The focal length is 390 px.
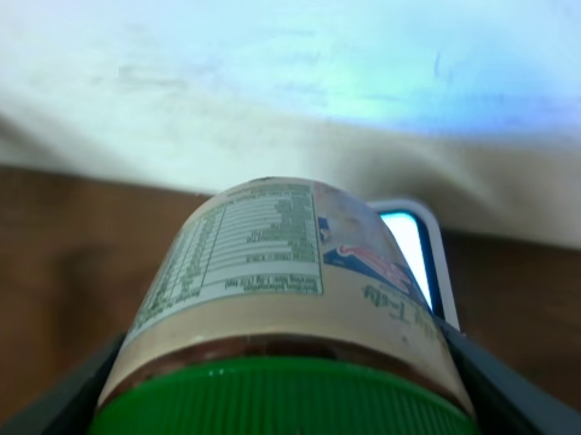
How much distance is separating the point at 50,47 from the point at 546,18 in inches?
11.67

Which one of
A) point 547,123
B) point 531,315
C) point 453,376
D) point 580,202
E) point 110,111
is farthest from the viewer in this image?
point 110,111

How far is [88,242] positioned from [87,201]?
0.175 feet

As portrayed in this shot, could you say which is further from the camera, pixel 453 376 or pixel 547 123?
pixel 547 123

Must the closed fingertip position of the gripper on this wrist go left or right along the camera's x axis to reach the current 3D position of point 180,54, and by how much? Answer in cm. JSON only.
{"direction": "left", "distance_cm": 6.3}

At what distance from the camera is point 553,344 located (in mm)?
276

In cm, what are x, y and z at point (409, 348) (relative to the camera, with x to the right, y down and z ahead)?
(1.9, 2.2, 6.5)

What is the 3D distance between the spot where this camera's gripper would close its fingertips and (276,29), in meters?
0.176

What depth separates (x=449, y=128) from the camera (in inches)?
9.38

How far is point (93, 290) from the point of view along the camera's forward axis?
0.354 meters

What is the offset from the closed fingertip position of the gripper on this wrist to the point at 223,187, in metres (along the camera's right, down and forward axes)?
(-0.059, -0.063, 0.279)

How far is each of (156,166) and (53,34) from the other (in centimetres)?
14.1

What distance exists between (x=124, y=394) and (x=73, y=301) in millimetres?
341

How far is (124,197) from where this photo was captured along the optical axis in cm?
40.4

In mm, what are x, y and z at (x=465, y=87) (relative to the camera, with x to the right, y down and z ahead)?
(92, -69, 211)

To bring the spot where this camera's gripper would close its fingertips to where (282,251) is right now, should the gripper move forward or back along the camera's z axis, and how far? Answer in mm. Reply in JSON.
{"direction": "back", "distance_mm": 19}

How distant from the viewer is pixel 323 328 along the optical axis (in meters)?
0.061

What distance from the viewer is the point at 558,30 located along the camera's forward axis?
174 mm

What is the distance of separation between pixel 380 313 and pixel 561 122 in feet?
0.677

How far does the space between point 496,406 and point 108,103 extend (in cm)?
32.3

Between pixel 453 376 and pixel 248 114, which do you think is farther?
pixel 248 114

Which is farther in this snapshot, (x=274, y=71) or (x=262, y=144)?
(x=262, y=144)

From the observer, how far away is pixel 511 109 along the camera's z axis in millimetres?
215

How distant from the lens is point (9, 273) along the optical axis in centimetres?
37.8

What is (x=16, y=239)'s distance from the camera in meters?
0.398

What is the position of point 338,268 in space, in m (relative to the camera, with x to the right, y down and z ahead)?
(0.009, 0.010, 0.074)

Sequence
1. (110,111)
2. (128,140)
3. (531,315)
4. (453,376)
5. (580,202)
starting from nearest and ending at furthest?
(453,376)
(580,202)
(531,315)
(110,111)
(128,140)
